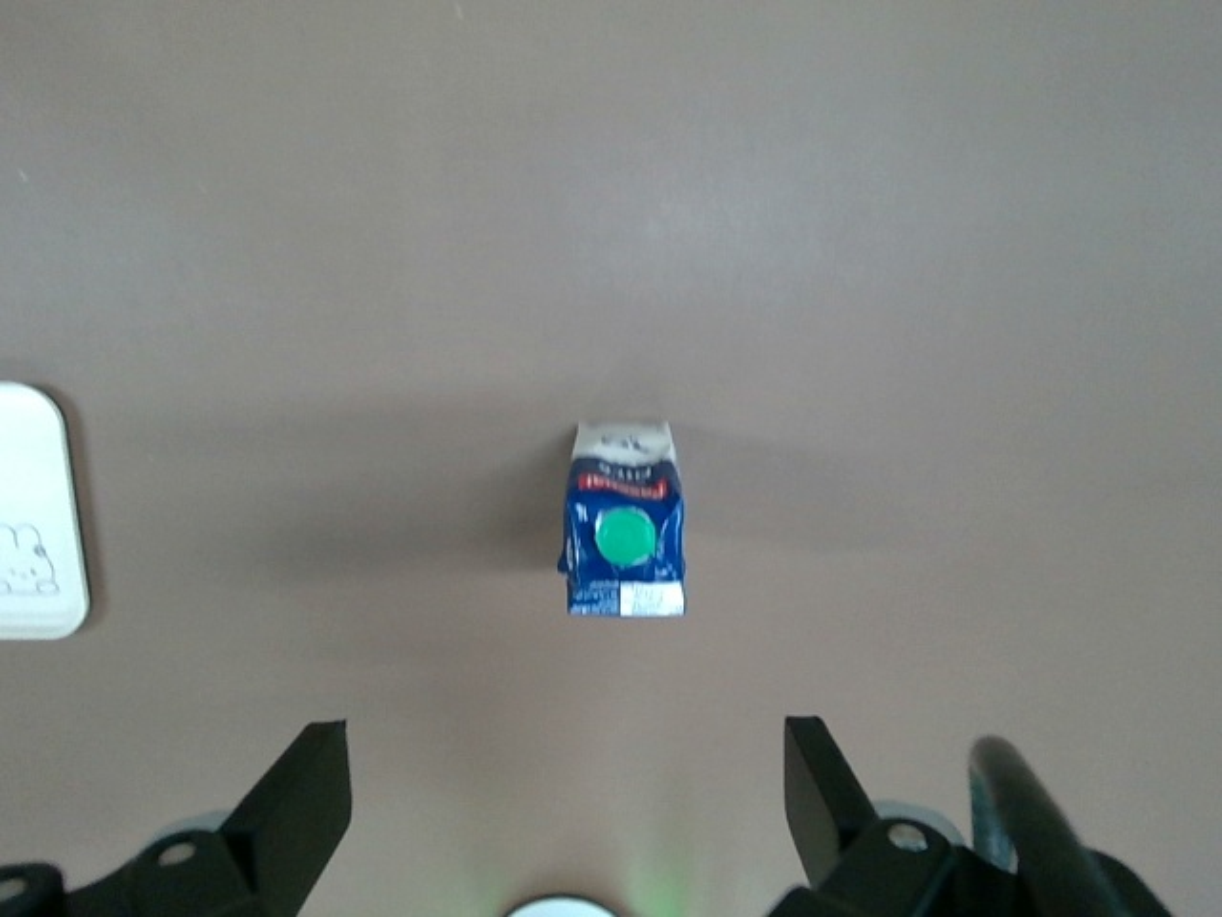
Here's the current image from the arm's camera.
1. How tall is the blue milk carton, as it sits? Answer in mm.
206
